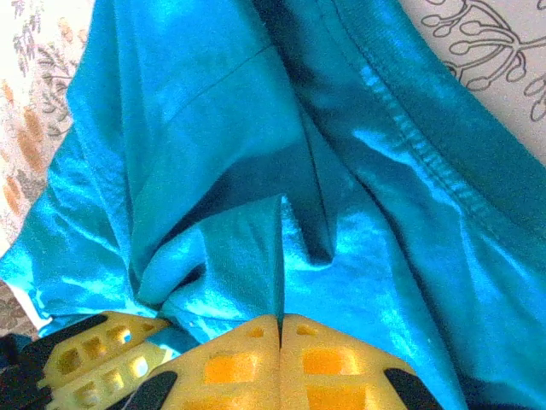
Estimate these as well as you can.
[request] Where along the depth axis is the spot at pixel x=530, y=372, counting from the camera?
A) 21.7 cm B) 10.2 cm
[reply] B) 10.2 cm
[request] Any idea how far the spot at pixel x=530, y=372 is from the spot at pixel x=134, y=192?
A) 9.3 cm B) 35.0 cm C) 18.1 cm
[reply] C) 18.1 cm
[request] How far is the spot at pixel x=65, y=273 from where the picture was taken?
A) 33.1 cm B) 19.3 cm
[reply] A) 33.1 cm
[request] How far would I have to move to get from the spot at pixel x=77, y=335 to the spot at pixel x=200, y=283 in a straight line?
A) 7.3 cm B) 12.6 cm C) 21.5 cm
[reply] A) 7.3 cm
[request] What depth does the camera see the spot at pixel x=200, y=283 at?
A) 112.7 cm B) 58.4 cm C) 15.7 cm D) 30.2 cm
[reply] C) 15.7 cm
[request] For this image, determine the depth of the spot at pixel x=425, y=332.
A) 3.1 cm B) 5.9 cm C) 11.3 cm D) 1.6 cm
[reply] C) 11.3 cm
